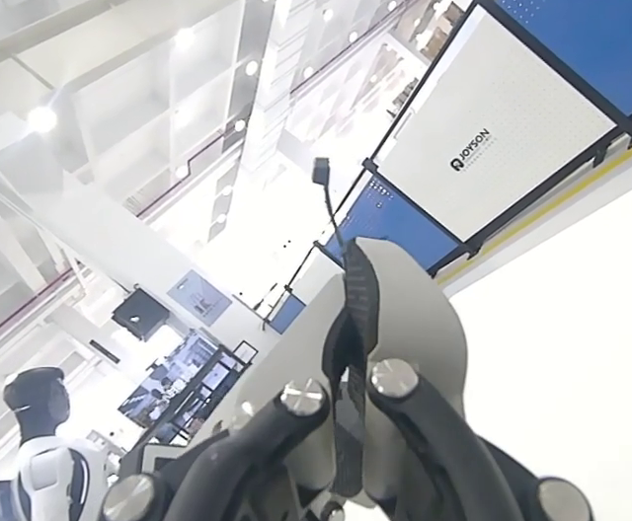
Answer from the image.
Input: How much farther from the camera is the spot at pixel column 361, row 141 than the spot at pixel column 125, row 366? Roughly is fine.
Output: I'd say 2.2m.
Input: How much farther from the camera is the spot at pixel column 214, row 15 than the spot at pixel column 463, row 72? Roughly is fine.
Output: I'd say 4.0m.
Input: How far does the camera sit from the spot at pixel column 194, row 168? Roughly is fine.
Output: Maybe 7.6m.
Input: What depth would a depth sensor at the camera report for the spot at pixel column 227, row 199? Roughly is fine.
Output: Estimated at 7.7m.
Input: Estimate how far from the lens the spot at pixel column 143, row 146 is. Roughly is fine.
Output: That's 6.8m.
